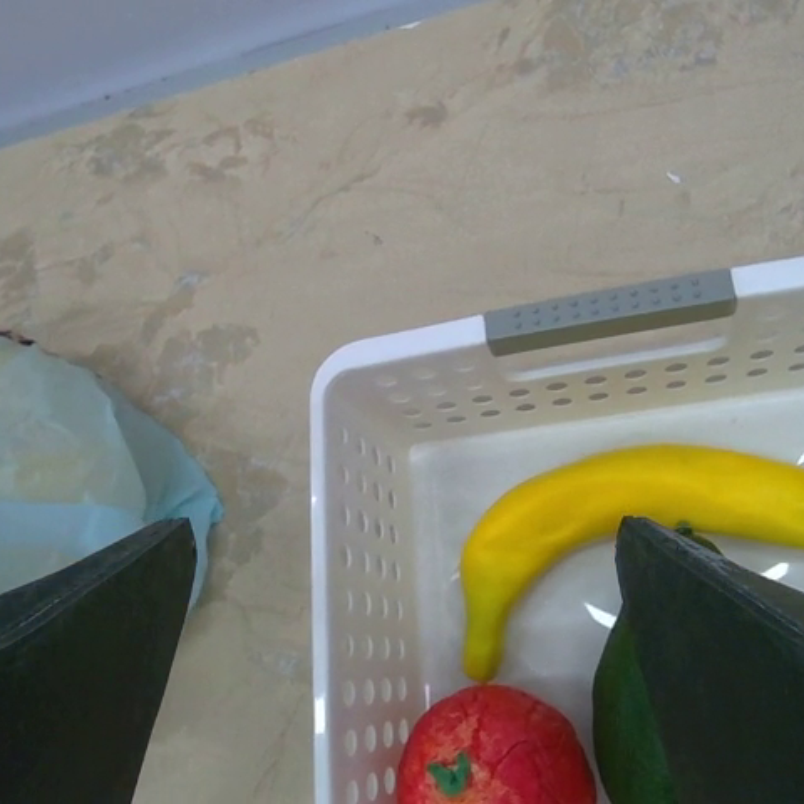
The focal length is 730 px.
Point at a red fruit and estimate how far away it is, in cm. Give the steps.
Pixel: (493, 752)
Edge pixels: (407, 743), (580, 743)
Span in pixels = 580 − 407 = 173 px
Physical span ≈ 5.6 cm
Distance from the camera = focal length × physical span / span in pixels = 730 × 5.6 / 173 = 23.6 cm
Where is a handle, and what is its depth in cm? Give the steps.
Pixel: (685, 300)
Edge pixels: (485, 334), (734, 291)
Span in pixels = √((734 − 485)² + (334 − 291)²) = 253 px
Physical span ≈ 7.9 cm
Distance from the camera = focal length × physical span / span in pixels = 730 × 7.9 / 253 = 22.8 cm
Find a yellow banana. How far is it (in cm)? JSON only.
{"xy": [739, 494], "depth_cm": 24.9}
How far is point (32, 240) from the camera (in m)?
0.456
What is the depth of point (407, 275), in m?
0.363
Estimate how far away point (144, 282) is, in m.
0.415
